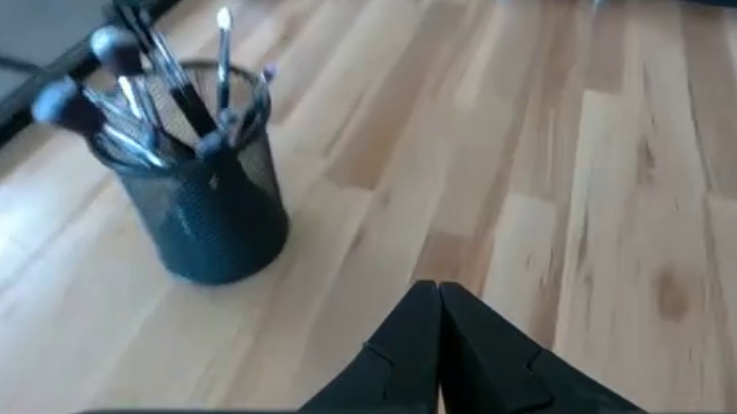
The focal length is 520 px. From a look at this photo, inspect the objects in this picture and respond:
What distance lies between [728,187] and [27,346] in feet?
1.495

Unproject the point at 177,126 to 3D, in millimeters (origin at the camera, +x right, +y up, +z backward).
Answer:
(-105, 44, -290)

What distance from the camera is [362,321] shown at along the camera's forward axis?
0.289 m

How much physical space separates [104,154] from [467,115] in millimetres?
268

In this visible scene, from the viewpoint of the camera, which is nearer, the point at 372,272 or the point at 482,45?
the point at 372,272

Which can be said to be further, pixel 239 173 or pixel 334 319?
pixel 334 319

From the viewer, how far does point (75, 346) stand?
0.283 meters

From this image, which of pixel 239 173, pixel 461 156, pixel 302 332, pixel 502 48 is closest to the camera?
pixel 239 173

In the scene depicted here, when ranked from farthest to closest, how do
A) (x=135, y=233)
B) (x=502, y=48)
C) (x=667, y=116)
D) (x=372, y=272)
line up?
(x=502, y=48)
(x=667, y=116)
(x=135, y=233)
(x=372, y=272)

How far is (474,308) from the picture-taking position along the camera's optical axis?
0.294 ft

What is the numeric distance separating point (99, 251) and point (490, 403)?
31.8 centimetres

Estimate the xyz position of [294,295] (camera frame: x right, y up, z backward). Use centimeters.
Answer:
(-4.3, -5.2, -30.1)

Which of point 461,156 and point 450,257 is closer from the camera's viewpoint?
point 450,257

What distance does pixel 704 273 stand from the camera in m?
0.304

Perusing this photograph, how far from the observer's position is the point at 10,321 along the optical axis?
0.295 meters

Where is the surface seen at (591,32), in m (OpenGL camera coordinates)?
(0.219, 0.172, -0.496)

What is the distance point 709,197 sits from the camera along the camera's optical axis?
1.139 ft

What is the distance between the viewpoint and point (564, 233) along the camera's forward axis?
12.92 inches

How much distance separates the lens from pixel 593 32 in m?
0.496

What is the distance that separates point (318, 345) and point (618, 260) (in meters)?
0.191

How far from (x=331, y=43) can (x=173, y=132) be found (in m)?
0.240

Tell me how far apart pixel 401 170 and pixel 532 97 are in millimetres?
144

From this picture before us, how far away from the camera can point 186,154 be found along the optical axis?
0.877 feet
